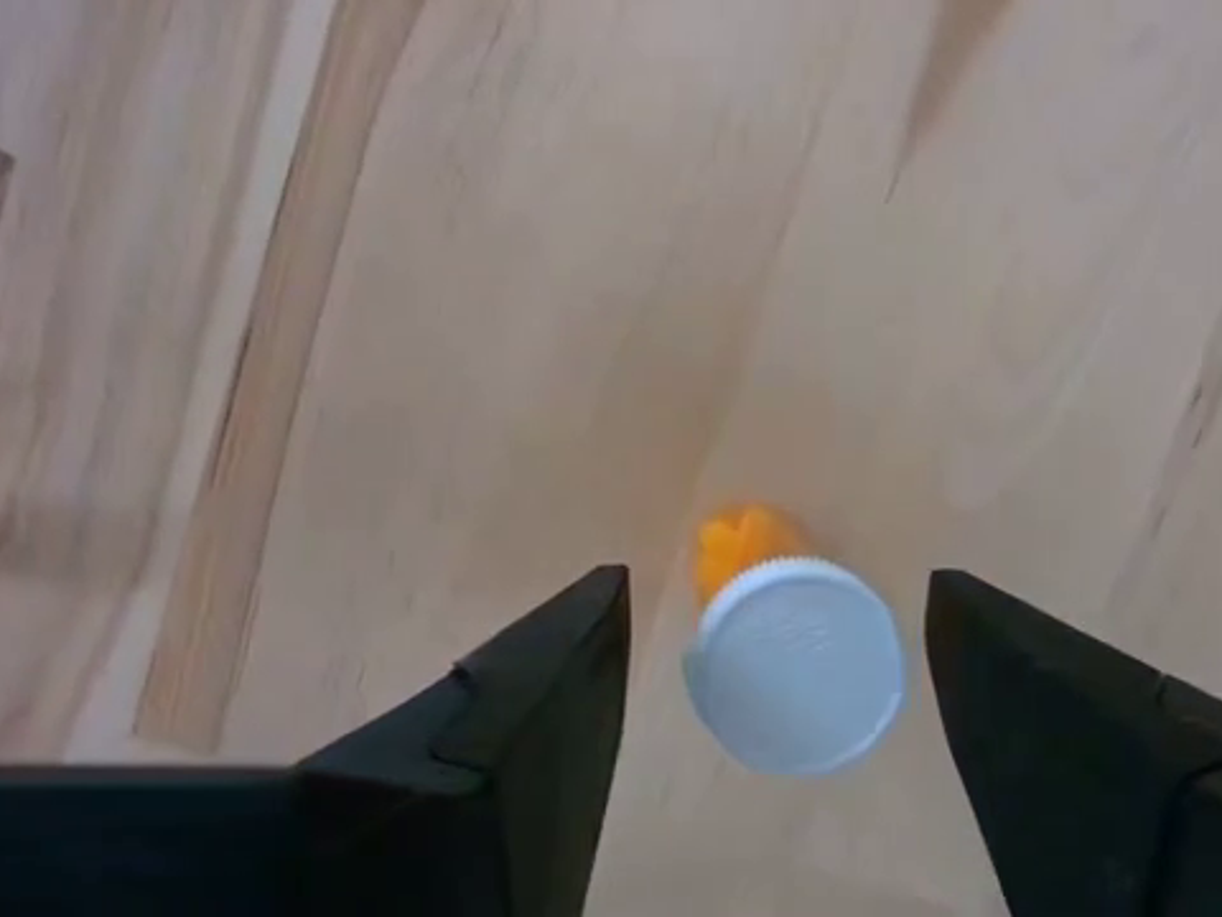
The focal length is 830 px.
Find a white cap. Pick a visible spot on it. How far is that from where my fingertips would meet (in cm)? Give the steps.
Where the fingertips would meet: pixel (794, 610), depth ~ 11.0 cm
White cap: pixel (795, 661), depth ~ 10.2 cm
Forward = object depth - fingertip depth = 10.2 - 11.0 = -0.8 cm
Right of the fingertips ~ 0.0 cm
Down from the fingertips ~ 0.5 cm
Total distance = sqrt(forward**2 + right**2 + down**2) = sqrt((-0.8)**2 + 0.0**2 + 0.5**2) = 0.9 cm
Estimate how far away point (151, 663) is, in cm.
16.6
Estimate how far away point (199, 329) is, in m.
0.157
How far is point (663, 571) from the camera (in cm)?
17.2
